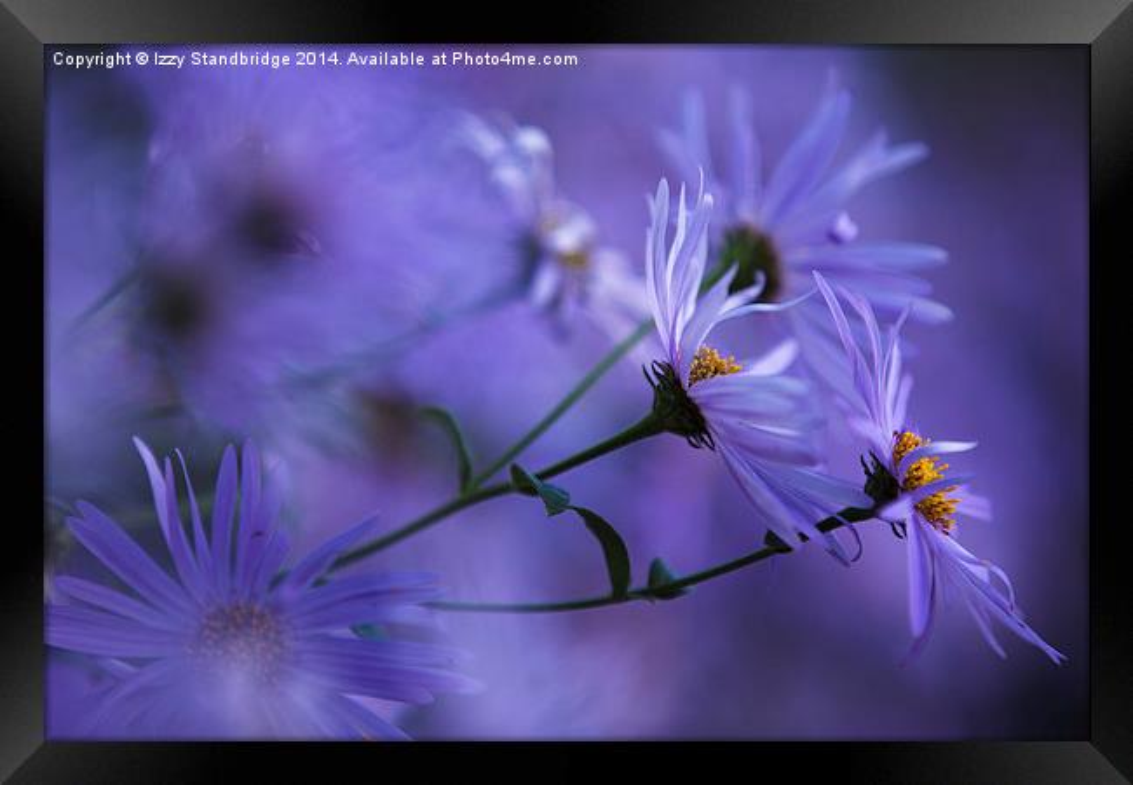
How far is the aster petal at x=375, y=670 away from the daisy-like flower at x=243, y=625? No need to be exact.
They're about 17 mm apart.
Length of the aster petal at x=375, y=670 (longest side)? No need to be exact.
It's about 21 mm long.
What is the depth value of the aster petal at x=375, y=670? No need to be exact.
Looks like 199 mm.
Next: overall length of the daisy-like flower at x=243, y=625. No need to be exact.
Somewhere around 50 mm.
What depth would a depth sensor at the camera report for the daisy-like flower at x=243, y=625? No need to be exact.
Roughly 202 mm from the viewpoint.
